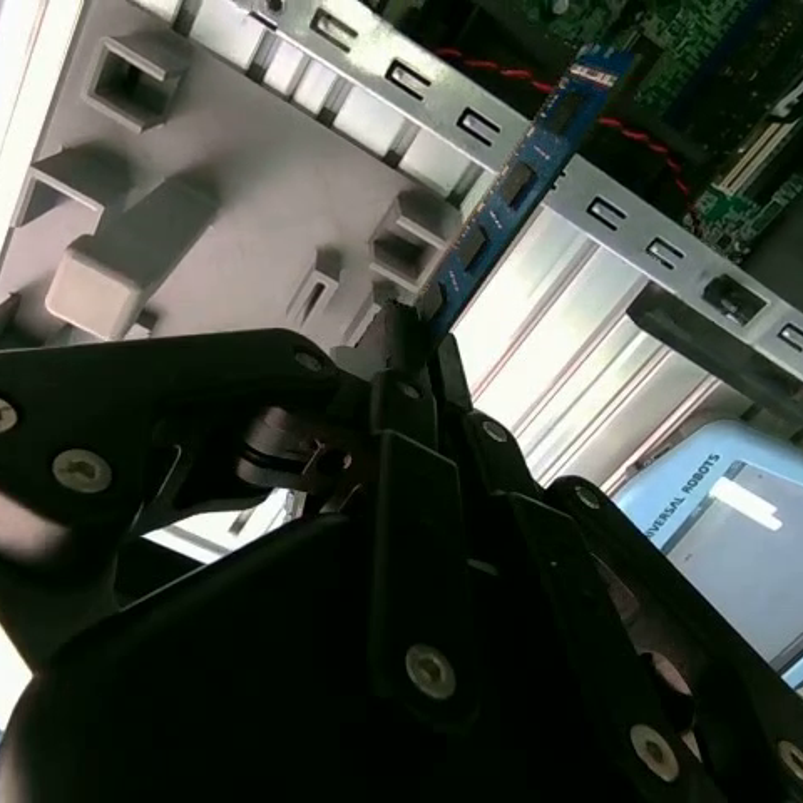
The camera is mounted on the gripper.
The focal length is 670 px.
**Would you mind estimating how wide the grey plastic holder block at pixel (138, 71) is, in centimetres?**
Best guess: 3.9 centimetres.

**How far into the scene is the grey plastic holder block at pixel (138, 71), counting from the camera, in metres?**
It's about 0.307 metres away.

